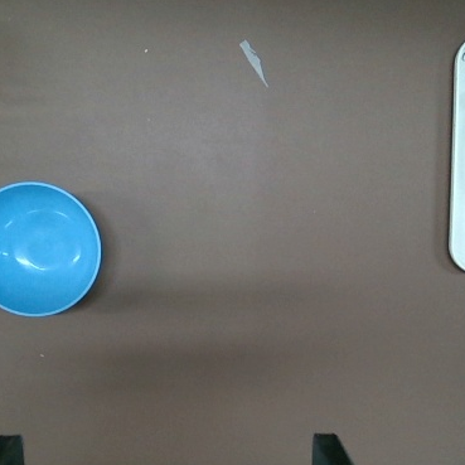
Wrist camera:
1. i need the depth for the blue bowl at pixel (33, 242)
Measure in cm.
52.2
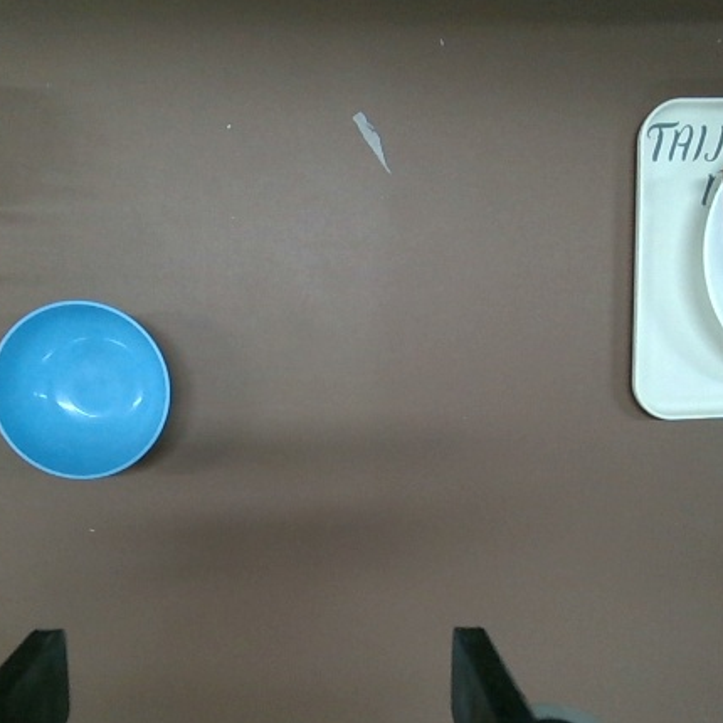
2. i need the depth for the blue bowl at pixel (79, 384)
Measure in cm.
52.6
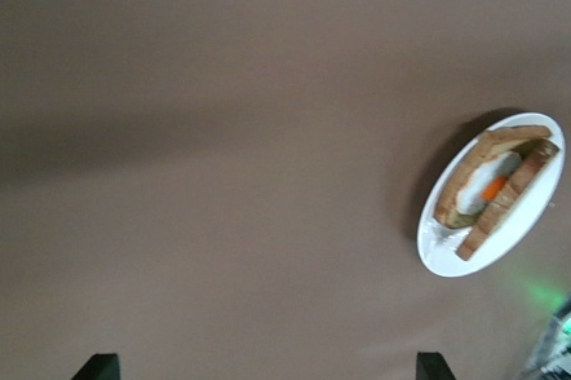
3. i need the depth for the bread at pixel (494, 213)
Measure in cm.
51.9
